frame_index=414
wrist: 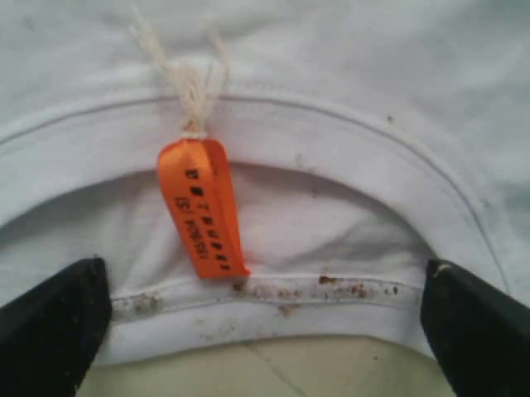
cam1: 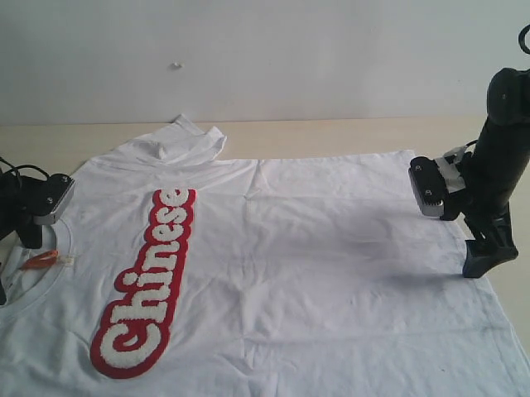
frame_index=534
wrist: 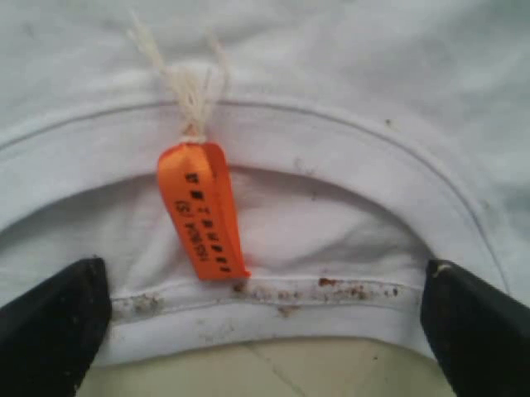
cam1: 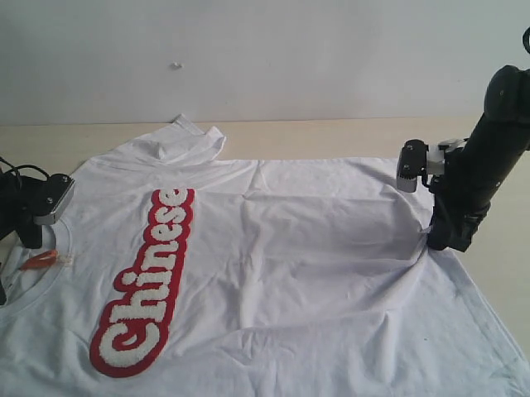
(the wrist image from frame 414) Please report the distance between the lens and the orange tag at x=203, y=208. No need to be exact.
approx. 4 in

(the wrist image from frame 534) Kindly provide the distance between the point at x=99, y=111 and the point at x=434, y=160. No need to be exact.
approx. 4 in

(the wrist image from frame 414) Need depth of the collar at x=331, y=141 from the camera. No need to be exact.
approx. 5 in

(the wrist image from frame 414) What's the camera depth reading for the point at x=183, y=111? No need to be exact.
approx. 4 in

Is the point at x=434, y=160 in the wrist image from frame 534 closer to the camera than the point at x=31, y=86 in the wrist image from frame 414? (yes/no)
no

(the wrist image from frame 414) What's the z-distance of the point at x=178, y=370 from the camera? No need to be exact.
approx. 6 in

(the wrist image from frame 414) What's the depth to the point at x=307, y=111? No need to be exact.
approx. 4 in

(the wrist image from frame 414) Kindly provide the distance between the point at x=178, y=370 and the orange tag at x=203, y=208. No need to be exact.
approx. 3 in

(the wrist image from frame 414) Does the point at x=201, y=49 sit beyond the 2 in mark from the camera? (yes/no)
yes

